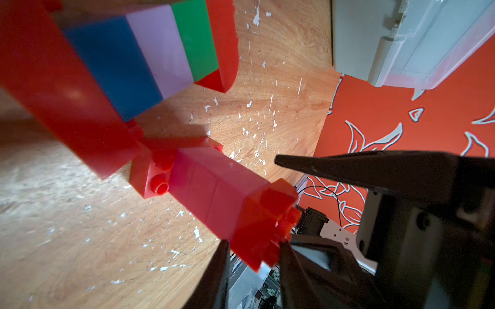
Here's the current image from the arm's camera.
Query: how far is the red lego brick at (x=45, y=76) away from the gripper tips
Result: Something like 101 mm.
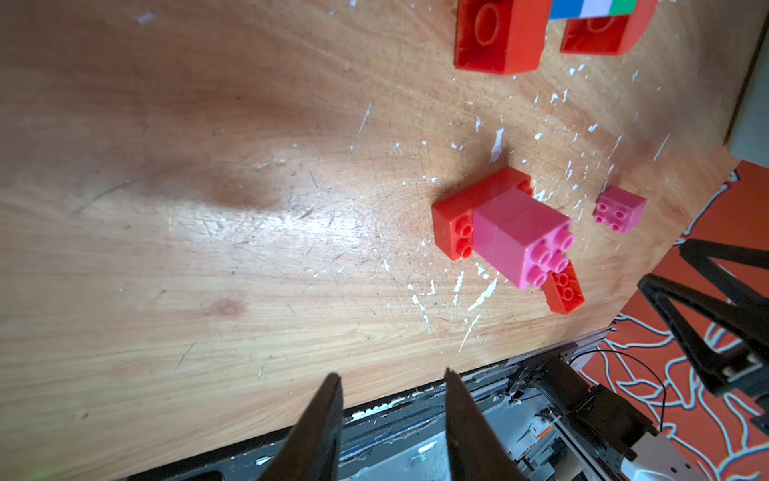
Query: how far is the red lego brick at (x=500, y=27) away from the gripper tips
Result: Something like 131 mm.
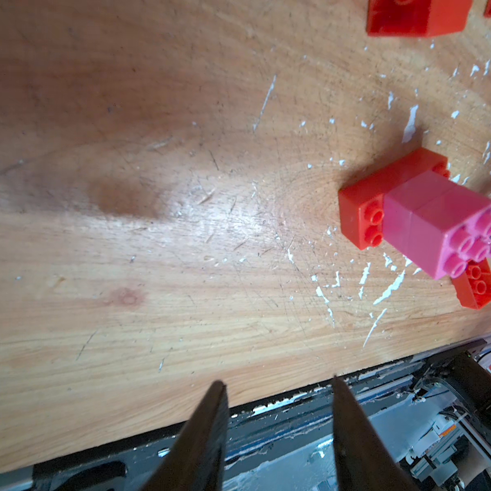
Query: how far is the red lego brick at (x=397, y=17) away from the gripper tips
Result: Something like 138 mm.
